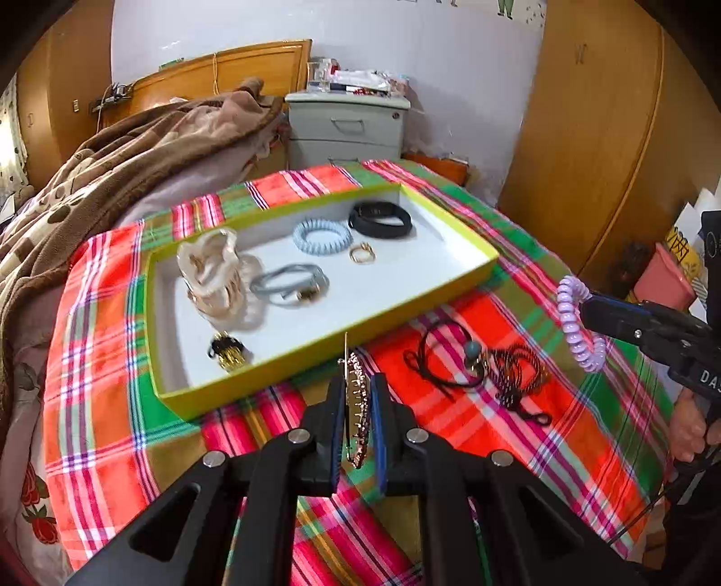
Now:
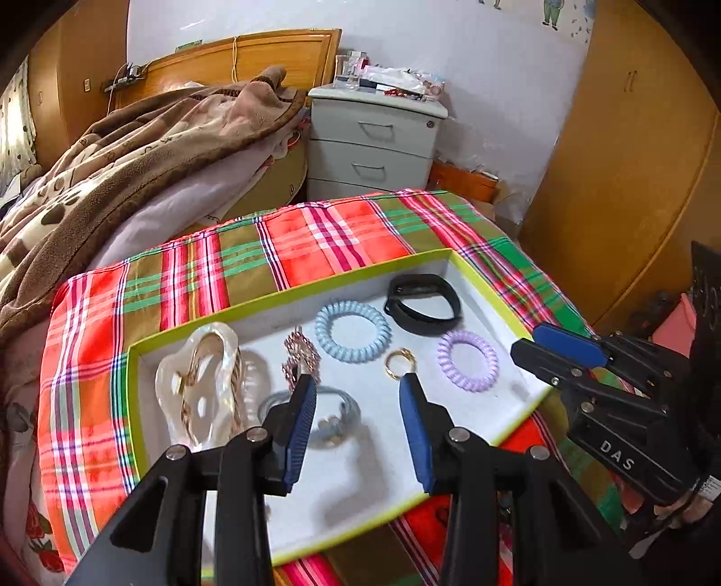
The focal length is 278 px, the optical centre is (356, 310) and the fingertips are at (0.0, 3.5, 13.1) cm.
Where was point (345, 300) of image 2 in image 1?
[316, 219]
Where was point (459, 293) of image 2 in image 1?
[411, 213]
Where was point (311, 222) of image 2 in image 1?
[291, 181]
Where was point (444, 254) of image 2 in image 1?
[395, 187]
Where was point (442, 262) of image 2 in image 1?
[394, 193]
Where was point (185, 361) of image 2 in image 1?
[198, 249]
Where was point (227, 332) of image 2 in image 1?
[229, 230]
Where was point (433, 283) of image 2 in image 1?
[388, 207]
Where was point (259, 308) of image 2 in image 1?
[251, 222]
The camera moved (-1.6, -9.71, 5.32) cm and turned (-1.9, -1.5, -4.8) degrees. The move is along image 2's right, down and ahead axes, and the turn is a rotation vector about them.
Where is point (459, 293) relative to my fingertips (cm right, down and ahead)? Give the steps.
Match in image 1: (411, 213)
Lens distortion: small
Corrected for the turn = (411, 213) rotated by (1.9, 1.5, 4.8) degrees = (428, 207)
Parallax in y = 207 - 293 = -86 px
Pixels from centre = 207 - 310 = -103 px
Depth = (focal length * move down - pixels from centre * move ahead) / parallax = (278 * (-9.71) - (-103) * 5.32) / (-86) = (-2699.38 - (-547.96)) / (-86) = -2151.42 / (-86) = 25.0 cm
Right of the camera ~ 9.8 cm
Down from the camera ~ -1.6 cm
Offset = (right, down, depth) - fingertips = (9.8, -1.6, 25.0) - (0.0, 3.5, 13.1) = (9.8, -5.1, 11.9) cm
If I closed now, would that point be between the fingertips? no
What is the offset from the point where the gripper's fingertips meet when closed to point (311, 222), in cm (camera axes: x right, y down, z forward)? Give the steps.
Match in image 1: (291, 181)
Lens distortion: too large to triangulate
Estimated depth ~ 28.0 cm
Right of the camera ~ -4.7 cm
Down from the camera ~ -9.2 cm
Offset = (right, down, depth) - fingertips = (-4.7, -9.2, 28.0) - (0.0, 3.5, 13.1) = (-4.7, -12.7, 14.9) cm
If I closed now, would that point be between the fingertips? no
